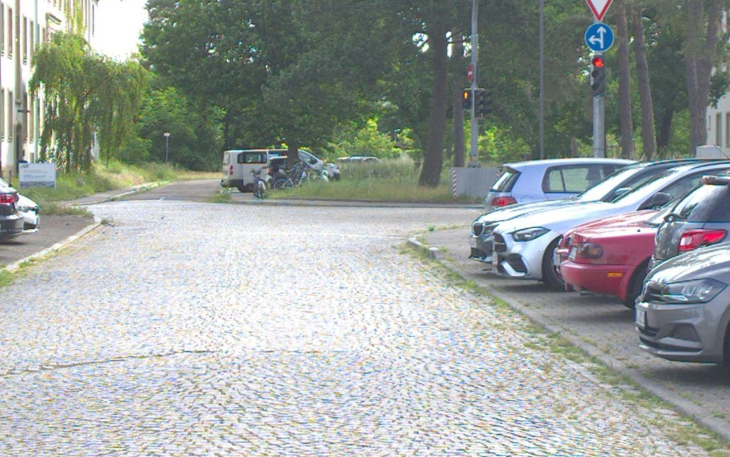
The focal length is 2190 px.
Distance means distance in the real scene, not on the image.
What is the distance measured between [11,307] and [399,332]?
4873 millimetres

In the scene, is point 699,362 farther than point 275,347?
No

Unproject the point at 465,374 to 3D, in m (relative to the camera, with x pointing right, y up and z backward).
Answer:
(0.71, -1.02, -15.44)

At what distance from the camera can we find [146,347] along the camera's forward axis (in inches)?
675

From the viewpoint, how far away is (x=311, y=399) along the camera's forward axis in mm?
13539

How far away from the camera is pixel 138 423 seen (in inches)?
484

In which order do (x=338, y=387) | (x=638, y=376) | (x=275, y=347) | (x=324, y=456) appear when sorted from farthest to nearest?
(x=275, y=347) > (x=638, y=376) > (x=338, y=387) > (x=324, y=456)

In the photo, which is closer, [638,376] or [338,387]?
[338,387]

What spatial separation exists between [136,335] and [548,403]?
5.33 meters

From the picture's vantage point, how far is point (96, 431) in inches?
470

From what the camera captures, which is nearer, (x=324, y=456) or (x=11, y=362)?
(x=324, y=456)

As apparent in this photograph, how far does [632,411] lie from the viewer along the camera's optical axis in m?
13.9

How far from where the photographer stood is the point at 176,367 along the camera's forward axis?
1542cm

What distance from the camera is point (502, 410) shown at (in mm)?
13539

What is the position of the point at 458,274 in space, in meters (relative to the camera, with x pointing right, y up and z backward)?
(1.24, -0.60, -29.05)

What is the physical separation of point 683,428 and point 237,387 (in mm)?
2851

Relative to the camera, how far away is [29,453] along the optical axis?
11171mm

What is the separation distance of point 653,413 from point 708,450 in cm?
173

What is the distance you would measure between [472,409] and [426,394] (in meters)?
0.66

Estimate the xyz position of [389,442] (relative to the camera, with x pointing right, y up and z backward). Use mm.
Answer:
(130, -1131, -11662)

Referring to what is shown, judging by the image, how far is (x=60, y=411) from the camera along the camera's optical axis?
1287 cm

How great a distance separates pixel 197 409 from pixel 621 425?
251 centimetres

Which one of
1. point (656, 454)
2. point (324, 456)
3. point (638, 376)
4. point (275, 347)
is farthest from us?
point (275, 347)
